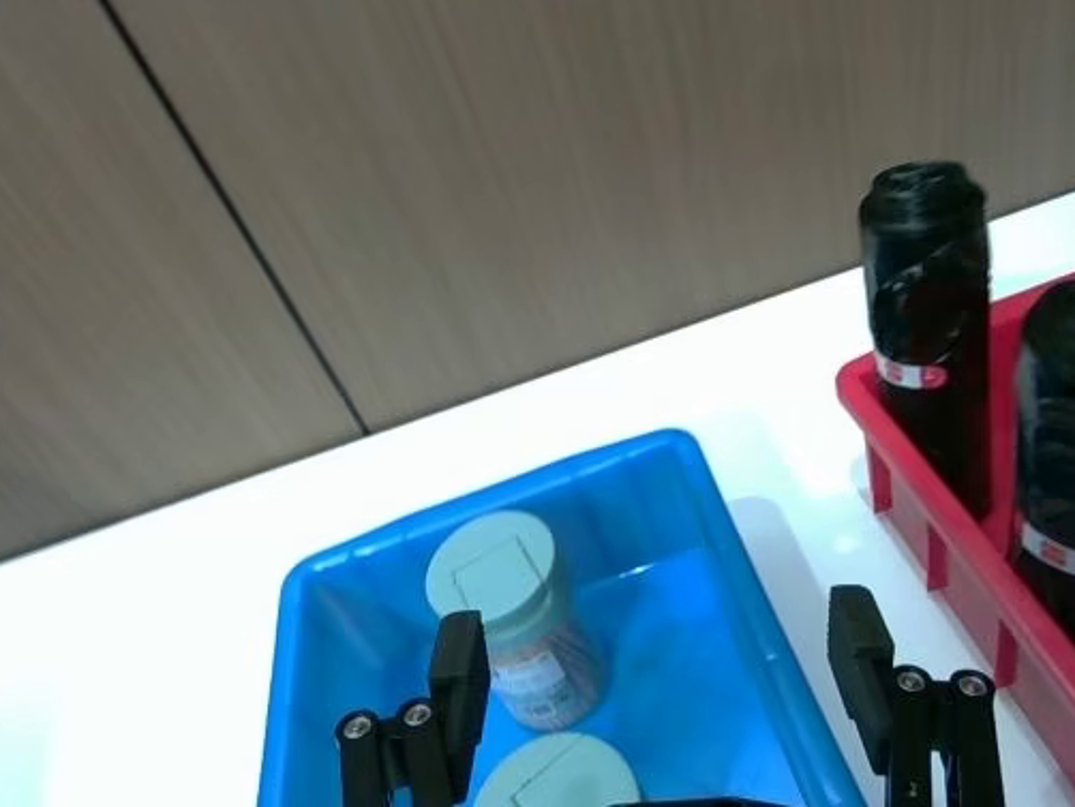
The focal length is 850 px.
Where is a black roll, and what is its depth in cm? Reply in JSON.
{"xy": [926, 249], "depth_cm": 27.7}
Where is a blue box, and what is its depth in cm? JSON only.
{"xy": [712, 713], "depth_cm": 32.3}
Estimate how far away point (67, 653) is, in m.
0.442
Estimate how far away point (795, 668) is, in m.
0.256
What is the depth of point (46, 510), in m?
0.503
